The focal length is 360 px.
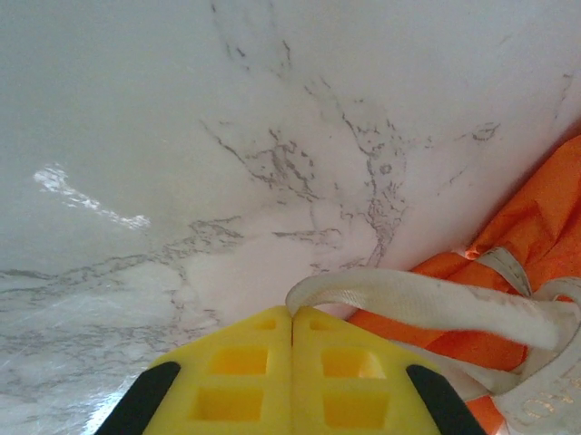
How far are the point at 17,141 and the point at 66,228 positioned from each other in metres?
0.02

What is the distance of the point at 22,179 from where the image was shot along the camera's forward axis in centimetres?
6.5

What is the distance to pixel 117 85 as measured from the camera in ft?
0.20

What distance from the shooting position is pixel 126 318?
10.4 centimetres

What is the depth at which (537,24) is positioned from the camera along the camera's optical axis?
10.2 cm

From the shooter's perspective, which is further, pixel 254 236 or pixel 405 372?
pixel 254 236

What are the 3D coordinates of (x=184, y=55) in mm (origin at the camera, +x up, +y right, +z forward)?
(29, -19, 64)

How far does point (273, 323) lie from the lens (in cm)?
8.1

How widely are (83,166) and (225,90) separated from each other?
0.03 metres

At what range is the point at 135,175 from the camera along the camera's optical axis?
0.07 m

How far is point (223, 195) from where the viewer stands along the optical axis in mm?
90

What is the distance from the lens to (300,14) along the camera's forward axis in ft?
0.23

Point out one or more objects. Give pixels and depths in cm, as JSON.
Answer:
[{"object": "ribbon", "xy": [427, 307], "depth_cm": 8.9}]

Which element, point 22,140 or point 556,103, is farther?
point 556,103

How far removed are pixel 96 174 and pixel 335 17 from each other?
58mm

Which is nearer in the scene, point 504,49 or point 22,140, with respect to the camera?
point 22,140

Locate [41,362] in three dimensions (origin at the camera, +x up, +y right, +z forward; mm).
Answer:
(-42, -70, 99)

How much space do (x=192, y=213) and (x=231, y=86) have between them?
0.03 m
